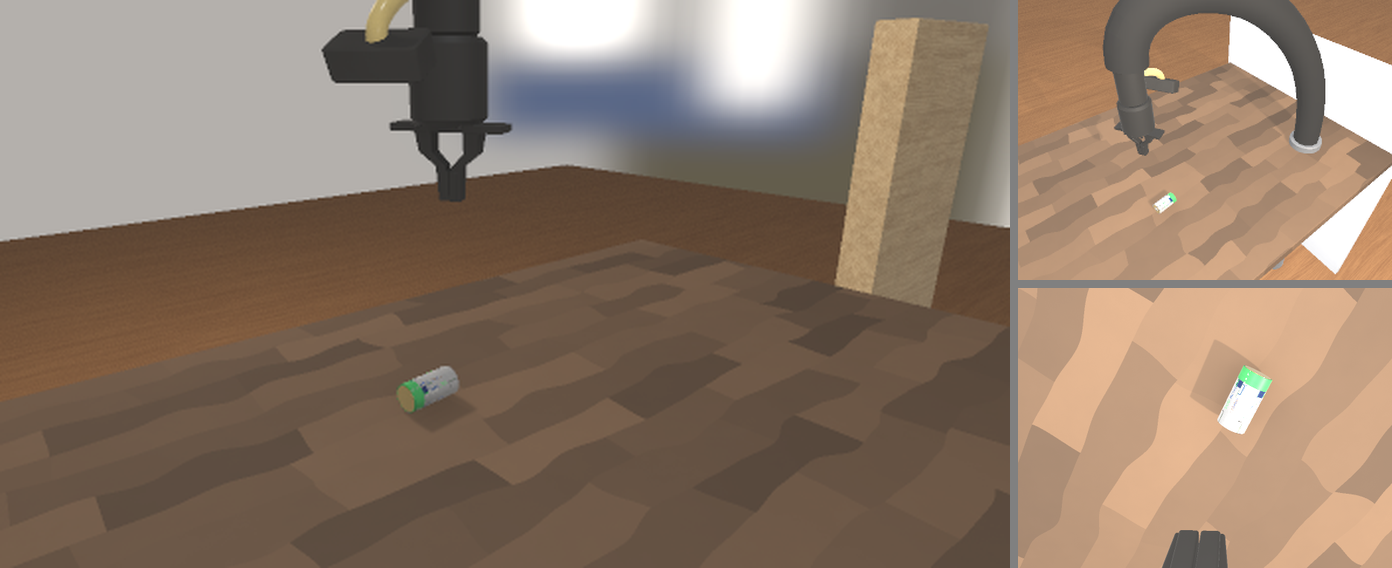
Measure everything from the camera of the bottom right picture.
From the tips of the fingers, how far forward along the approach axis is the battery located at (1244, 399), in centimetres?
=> The battery located at (1244, 399) is 15.5 centimetres ahead.
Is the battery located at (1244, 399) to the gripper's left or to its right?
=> Right, judging by the image.
